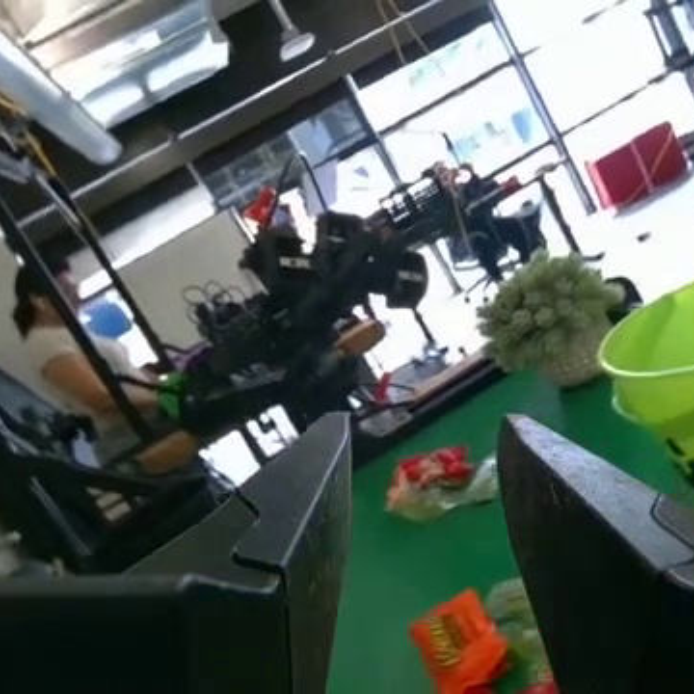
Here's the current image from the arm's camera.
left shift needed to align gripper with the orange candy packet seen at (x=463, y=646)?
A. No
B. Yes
A

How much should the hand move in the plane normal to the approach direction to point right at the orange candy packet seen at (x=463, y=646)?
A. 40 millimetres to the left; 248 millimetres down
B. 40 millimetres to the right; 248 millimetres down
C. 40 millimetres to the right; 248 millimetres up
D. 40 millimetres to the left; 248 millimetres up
B

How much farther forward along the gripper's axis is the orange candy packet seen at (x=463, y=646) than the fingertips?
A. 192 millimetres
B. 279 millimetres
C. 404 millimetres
A

